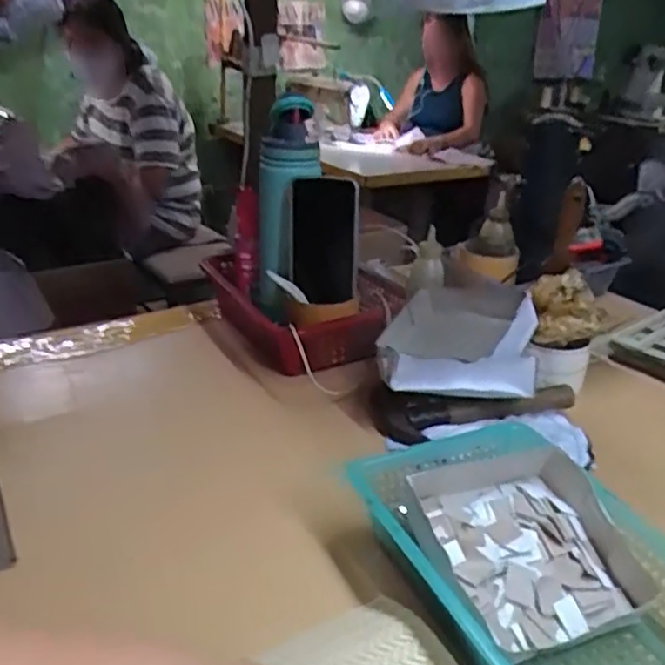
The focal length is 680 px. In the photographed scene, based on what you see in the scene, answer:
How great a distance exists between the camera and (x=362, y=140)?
2397 mm

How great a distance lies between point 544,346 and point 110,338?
504 millimetres

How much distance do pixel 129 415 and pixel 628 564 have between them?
0.504m

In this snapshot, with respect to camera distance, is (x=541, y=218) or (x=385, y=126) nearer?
(x=541, y=218)

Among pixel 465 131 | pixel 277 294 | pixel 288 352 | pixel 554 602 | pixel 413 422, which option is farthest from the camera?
pixel 465 131

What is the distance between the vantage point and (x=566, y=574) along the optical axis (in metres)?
0.471

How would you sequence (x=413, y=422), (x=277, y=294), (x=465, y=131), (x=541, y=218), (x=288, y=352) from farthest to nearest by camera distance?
(x=465, y=131), (x=541, y=218), (x=277, y=294), (x=288, y=352), (x=413, y=422)

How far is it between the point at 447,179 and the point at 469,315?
1422mm

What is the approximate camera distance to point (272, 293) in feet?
2.681

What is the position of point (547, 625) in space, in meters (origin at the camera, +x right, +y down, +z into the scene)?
(0.142, 0.194, 0.447)

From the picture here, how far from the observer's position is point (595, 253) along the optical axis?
96.1 centimetres

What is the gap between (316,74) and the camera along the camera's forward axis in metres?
2.676

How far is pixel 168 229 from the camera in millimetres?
1933

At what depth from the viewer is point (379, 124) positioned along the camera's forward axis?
254.6 centimetres

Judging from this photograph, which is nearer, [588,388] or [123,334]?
[588,388]

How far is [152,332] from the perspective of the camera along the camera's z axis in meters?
0.858

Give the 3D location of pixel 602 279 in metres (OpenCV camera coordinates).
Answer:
(0.391, -0.076, 0.978)

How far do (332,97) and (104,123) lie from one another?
96.6 cm

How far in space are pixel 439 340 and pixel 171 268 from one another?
4.292ft

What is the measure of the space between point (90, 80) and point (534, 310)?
1495mm

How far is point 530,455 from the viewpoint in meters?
0.536

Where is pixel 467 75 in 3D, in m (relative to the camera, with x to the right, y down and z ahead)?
(0.489, -0.930, 2.449)

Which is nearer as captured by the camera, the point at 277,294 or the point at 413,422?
the point at 413,422
